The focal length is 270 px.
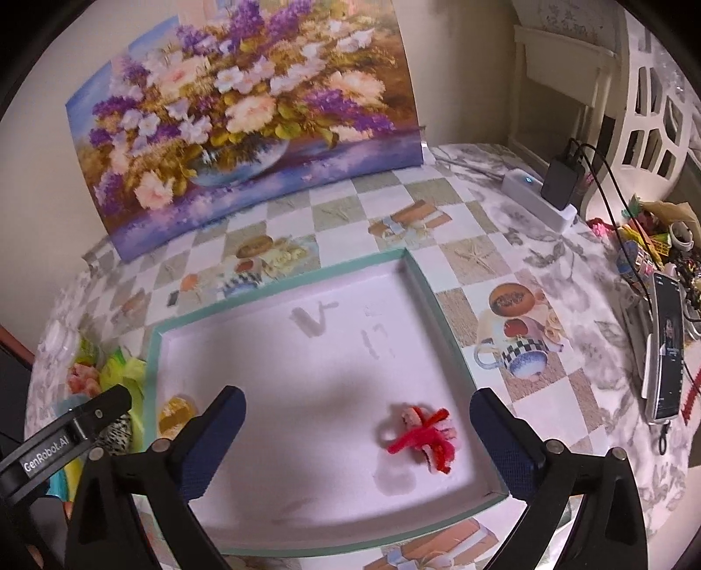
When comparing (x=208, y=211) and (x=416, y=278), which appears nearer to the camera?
(x=416, y=278)

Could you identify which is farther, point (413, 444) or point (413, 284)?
point (413, 284)

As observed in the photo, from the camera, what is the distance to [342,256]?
0.967 ft

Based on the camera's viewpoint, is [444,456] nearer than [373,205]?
Yes

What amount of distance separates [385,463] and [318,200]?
334mm

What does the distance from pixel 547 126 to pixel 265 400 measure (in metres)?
0.783

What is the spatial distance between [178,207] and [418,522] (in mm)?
516

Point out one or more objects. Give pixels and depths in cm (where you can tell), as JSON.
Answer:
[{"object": "power strip", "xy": [539, 197], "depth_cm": 27.8}, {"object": "flower painting", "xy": [246, 123], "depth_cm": 30.0}, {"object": "teal-rimmed white tray", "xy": [281, 290], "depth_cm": 25.9}, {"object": "phone", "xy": [666, 347]}]

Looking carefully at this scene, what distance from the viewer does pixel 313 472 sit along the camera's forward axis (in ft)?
0.594

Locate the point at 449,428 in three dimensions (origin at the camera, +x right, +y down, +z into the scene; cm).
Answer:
(6.7, 8.5, 17.0)

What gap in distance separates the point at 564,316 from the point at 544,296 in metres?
0.032

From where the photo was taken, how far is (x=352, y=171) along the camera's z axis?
0.376 meters

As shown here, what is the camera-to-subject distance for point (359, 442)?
0.190 metres

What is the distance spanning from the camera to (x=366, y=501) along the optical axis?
0.165 metres

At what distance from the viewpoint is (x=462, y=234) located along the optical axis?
291mm

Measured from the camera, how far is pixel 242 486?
0.582ft

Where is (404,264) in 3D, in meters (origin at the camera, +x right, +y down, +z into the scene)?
(0.049, -0.044, 0.264)

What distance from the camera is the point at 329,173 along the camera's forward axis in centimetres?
37.3
